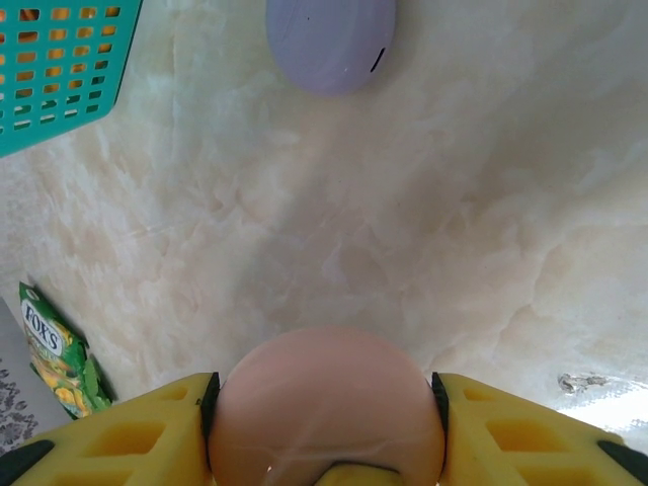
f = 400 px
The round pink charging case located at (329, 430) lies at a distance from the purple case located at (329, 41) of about 117 mm.
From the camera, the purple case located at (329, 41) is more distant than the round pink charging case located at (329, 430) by 59 mm.
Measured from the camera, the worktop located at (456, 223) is 145 mm away.
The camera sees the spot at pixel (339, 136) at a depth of 163 mm.
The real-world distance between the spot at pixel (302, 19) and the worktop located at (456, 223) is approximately 89 mm.
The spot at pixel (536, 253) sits 132 mm from the camera.
